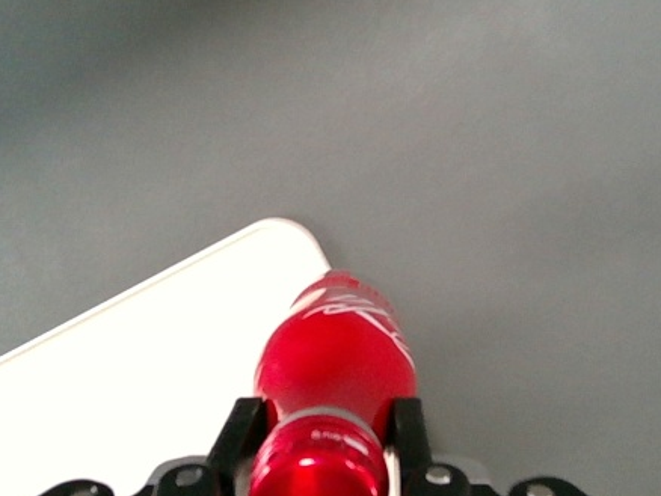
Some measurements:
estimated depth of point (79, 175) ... 44.5 cm
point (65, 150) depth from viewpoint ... 44.4 cm
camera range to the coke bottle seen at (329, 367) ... 15.3 cm
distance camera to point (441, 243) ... 42.2 cm
